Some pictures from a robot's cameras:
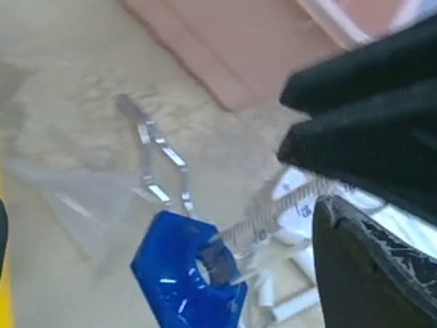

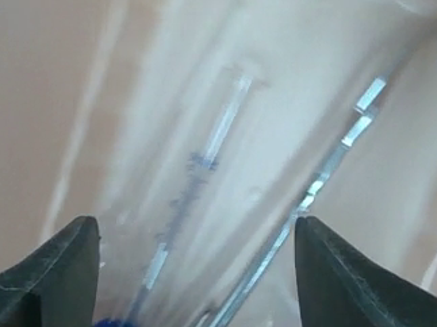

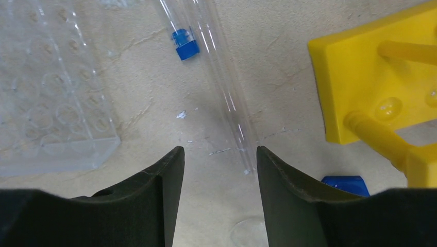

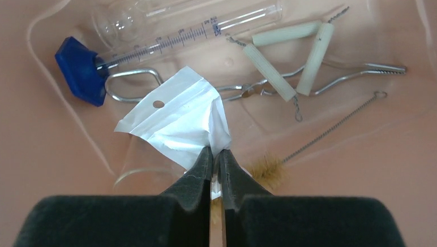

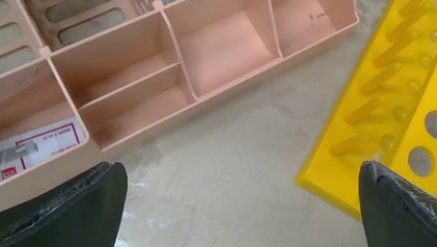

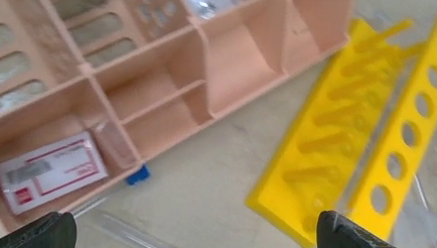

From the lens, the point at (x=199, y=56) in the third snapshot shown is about 152 millimetres away.
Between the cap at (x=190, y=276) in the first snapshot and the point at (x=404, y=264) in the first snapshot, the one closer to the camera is the point at (x=404, y=264) in the first snapshot.
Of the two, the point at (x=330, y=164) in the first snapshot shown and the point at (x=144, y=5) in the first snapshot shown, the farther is the point at (x=144, y=5) in the first snapshot shown.
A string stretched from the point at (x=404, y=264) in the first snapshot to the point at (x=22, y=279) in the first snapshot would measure 302 millimetres.
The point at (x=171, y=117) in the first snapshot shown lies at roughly 477 millimetres from the camera.
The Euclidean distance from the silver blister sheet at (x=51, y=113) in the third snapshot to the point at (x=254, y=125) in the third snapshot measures 157 millimetres.
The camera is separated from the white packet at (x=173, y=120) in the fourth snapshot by 124 millimetres.
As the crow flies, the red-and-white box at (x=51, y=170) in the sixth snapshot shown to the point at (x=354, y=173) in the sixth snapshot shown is 244 millimetres.
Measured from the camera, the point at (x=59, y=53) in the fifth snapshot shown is 297 millimetres away.
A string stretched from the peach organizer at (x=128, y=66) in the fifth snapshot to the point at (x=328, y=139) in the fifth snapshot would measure 180 millimetres.
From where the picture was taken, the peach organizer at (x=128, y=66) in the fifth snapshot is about 375 millimetres away.
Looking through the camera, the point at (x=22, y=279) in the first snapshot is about 368 millimetres away.
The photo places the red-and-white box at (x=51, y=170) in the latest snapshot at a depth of 300 millimetres.
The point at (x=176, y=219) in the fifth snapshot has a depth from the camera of 366 millimetres.
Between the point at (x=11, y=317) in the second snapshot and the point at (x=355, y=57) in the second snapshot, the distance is 250 millimetres.
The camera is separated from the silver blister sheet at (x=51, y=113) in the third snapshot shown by 171 millimetres.
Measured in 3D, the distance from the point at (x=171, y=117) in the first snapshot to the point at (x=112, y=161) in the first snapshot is 65 millimetres.
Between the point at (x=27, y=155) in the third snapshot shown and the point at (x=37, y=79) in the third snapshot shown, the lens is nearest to the point at (x=37, y=79) in the third snapshot shown.
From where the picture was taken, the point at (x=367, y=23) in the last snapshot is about 457 millimetres away.
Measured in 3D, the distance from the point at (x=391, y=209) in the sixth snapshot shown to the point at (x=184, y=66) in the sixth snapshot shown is 189 millimetres.
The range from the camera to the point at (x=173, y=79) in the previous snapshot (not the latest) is 358 millimetres.
